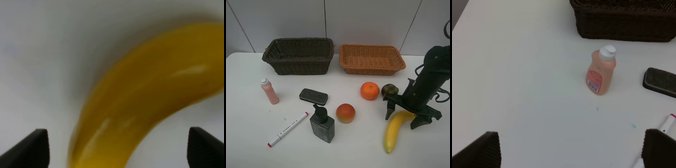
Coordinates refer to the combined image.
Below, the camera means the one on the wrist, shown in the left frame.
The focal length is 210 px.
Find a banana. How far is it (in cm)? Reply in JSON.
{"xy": [140, 101], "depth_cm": 9.9}
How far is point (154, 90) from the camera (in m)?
0.097
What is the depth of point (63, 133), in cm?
15.1
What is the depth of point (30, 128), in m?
0.151
